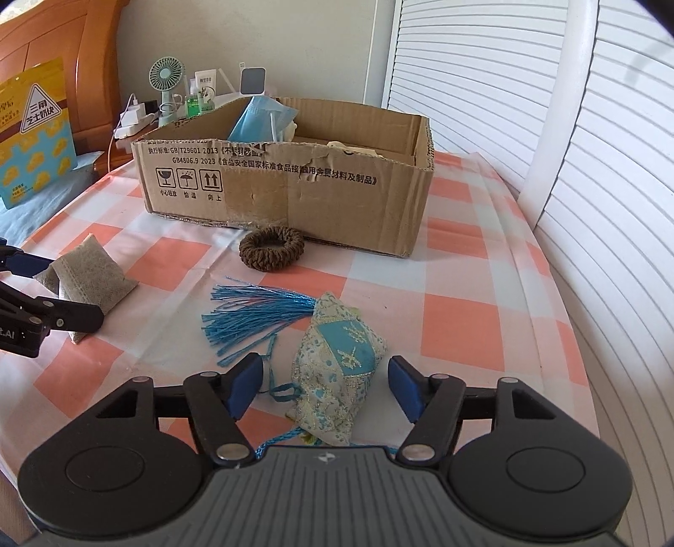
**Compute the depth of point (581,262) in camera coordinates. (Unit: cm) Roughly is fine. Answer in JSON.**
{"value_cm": 27}

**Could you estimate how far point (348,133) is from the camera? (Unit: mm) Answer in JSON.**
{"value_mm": 405}

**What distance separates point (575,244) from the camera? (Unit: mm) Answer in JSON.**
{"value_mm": 283}

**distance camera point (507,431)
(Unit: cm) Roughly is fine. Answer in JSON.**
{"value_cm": 6}

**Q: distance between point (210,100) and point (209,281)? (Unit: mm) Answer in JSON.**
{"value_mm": 665}

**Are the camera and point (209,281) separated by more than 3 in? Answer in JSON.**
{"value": true}

